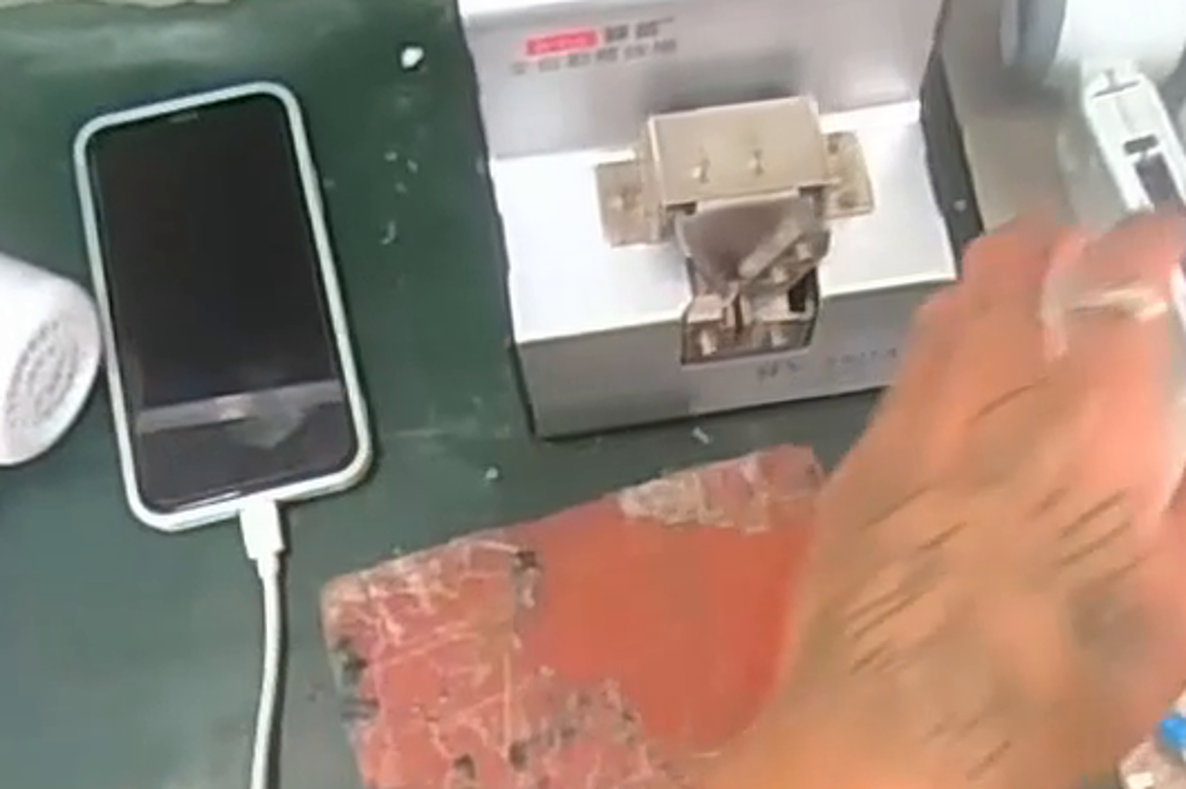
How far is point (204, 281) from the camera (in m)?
0.457
